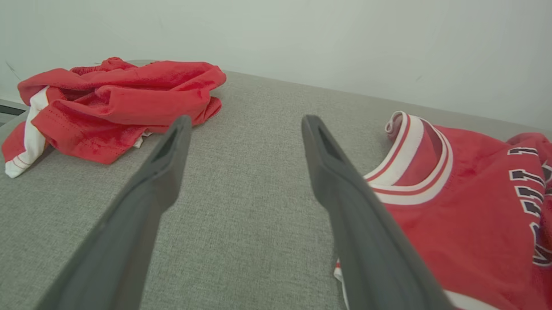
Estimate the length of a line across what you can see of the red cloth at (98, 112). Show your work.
Actual span ≈ 16.2 cm
Edge pixels: (35, 126), (211, 89)
Span in the image = √((211 - 35)² + (126 - 89)²) = 180 px
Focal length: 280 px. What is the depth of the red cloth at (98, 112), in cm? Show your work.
Depth = focal length × actual span / span in the image = 280 × 16.2 / 180 = 25.2 cm
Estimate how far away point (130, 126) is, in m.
0.272
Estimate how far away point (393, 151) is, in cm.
28.6
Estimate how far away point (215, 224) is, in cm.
22.1
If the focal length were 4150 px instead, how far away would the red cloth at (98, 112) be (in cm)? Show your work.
Depth = focal length × actual span / span in the image = 4150 × 16.2 / 180 = 373.5 cm
